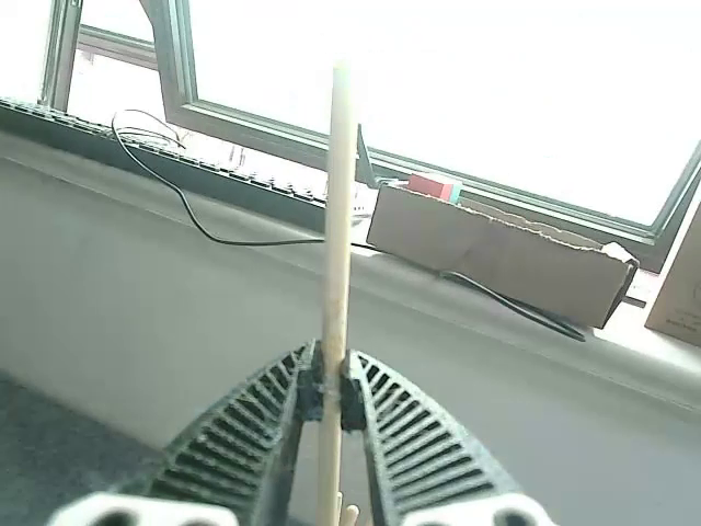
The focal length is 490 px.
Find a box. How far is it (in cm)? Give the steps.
Pixel: (559, 271)
Endpoints: (373, 216), (624, 292)
Apparent size = √((624 - 373)² + (292 - 216)²) = 262 px
Physical size ≈ 18.4 cm
Depth = focal length · physical size / apparent size = 490 · 18.4 / 262 = 34.4 cm
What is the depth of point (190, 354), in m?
0.49
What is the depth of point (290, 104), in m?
0.81
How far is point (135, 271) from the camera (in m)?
0.49
